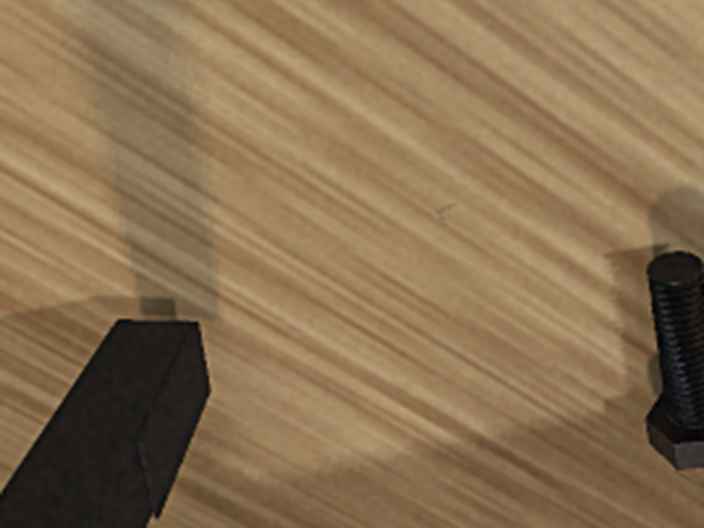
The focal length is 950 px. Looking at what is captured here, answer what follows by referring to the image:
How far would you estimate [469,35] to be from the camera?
0.09m

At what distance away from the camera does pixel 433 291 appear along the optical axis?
106mm

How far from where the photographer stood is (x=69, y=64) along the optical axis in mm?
99

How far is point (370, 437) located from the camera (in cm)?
11.9

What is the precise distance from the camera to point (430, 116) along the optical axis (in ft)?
0.31

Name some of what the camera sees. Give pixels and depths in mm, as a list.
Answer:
- bolt (686, 367): 97 mm

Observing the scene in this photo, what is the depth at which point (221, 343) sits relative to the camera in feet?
0.38

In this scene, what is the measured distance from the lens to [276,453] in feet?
0.40
